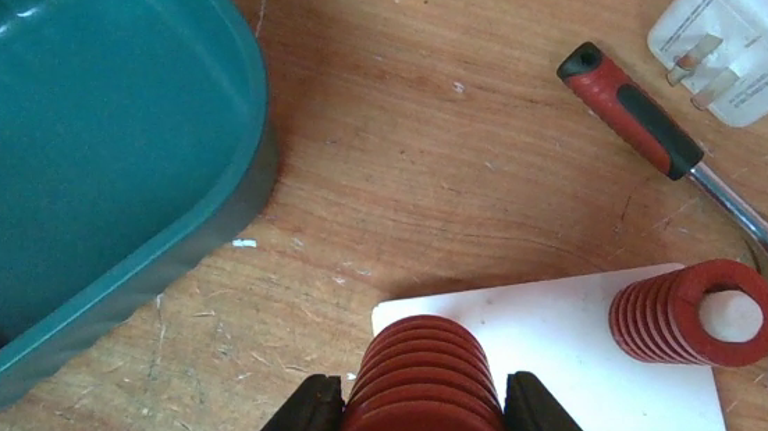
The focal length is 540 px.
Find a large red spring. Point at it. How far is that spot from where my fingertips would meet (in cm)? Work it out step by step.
Where the fingertips would meet: pixel (424, 399), depth ≈ 9.6 cm
Large red spring: pixel (657, 316), depth ≈ 15.8 cm
Forward = object depth − fingertip depth = 15.8 − 9.6 = 6.2 cm
Right of the fingertips ≈ 6.9 cm
Down from the fingertips ≈ -0.2 cm
Distance = √(forward² + right² + down²) = √(6.2² + 6.9² + (-0.2)²) = 9.3 cm
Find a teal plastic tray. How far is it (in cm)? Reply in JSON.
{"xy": [128, 149], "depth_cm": 22.1}
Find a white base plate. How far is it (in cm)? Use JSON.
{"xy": [651, 416], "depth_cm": 19.1}
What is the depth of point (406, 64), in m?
0.235
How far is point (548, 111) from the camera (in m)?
0.231
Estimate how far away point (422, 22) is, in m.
0.240
